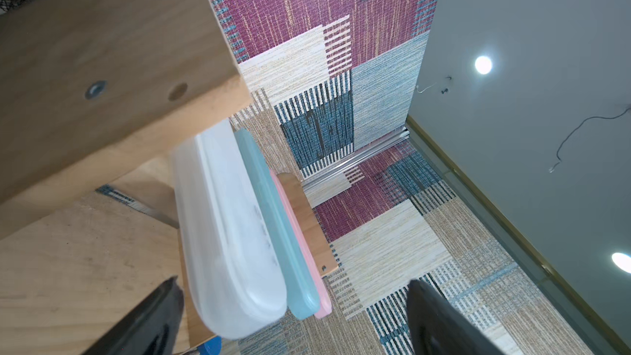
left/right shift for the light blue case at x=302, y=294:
5 mm right
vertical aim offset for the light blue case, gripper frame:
108 mm down
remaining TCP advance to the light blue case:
75 mm
